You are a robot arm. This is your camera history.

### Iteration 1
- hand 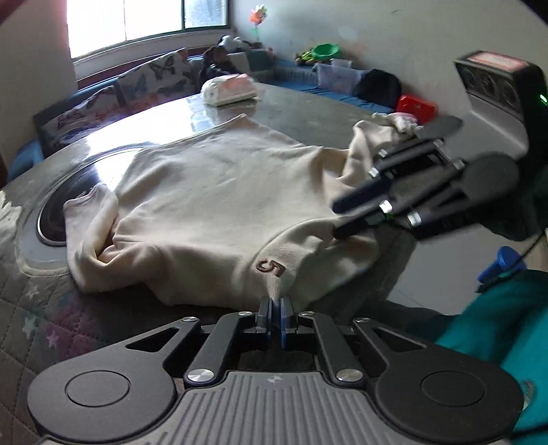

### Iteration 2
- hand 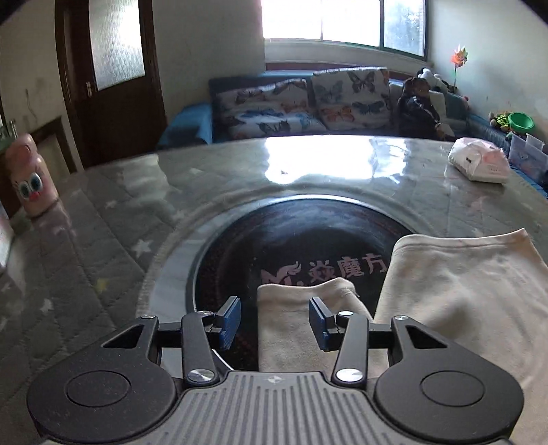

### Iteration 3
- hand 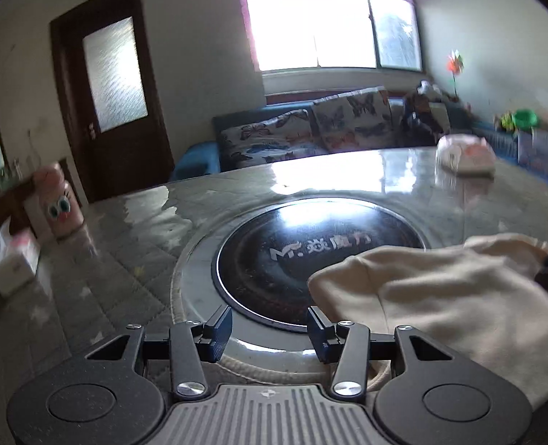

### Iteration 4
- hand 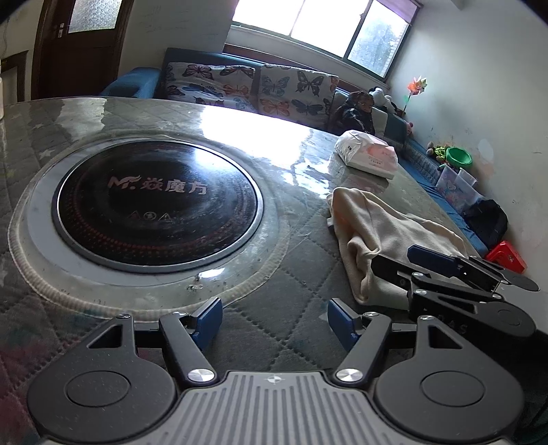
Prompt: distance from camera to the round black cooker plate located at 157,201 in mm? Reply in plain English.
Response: Approximately 233 mm.

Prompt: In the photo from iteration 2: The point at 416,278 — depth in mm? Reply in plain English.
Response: Close to 187 mm.

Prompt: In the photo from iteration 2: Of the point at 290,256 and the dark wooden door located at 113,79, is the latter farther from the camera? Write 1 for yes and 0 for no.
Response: 1

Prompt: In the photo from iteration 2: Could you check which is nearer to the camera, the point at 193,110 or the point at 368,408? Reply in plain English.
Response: Pretty sure it's the point at 368,408.

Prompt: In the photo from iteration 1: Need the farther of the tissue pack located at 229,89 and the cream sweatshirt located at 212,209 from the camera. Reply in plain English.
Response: The tissue pack is further.

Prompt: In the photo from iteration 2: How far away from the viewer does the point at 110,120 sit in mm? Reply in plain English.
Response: Its depth is about 1633 mm.

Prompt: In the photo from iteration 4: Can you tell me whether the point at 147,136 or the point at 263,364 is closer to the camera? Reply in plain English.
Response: It looks like the point at 263,364 is nearer.

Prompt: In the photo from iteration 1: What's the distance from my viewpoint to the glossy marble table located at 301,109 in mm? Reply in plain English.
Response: Estimated at 511 mm.

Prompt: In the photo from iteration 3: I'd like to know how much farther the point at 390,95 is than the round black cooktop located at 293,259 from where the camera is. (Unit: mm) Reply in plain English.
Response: Roughly 2070 mm.

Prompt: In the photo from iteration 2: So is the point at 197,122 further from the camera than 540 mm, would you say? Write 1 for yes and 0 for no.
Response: 1

